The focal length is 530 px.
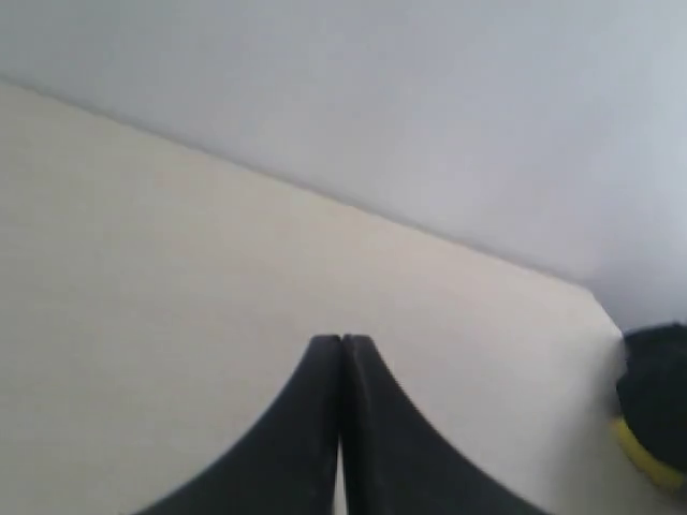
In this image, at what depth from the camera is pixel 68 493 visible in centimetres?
32.7

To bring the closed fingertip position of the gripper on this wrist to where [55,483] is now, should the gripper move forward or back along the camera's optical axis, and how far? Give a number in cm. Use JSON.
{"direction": "forward", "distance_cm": 20.8}

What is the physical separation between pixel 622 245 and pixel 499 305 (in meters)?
0.363

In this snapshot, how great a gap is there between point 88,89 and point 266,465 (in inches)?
25.67

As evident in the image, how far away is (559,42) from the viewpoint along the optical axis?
2.245 ft

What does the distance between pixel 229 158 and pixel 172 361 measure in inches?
13.75

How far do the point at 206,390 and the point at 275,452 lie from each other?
387mm

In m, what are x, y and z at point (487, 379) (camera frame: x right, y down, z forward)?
(0.180, 0.179, 0.652)

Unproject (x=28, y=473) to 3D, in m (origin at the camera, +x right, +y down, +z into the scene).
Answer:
(-0.190, 0.146, 0.323)

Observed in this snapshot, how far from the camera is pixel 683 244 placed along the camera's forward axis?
1048mm

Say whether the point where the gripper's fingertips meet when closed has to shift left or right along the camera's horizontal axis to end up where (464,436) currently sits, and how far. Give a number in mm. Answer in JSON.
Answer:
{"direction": "right", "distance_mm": 126}

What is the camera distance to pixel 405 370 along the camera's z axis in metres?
0.580

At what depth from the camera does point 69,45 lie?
22.91 inches

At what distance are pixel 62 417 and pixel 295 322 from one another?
0.773 feet

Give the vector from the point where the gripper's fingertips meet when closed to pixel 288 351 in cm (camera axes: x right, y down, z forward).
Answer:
(-5.3, 8.2, 39.0)

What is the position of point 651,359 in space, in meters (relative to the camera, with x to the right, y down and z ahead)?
(0.439, 0.179, 0.757)

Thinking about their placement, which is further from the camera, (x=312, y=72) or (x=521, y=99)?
(x=521, y=99)

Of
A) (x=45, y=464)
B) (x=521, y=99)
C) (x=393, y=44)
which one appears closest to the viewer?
(x=45, y=464)

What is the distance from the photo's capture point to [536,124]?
30.45 inches

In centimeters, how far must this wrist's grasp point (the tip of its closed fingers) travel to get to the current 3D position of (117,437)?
31.2

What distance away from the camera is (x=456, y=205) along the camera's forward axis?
0.858 metres

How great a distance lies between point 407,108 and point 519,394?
0.396m

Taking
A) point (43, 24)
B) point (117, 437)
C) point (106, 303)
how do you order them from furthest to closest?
point (43, 24) > point (106, 303) > point (117, 437)

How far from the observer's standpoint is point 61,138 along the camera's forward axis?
22.07 inches

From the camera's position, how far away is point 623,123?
0.800 m

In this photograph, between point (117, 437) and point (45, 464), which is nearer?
point (45, 464)
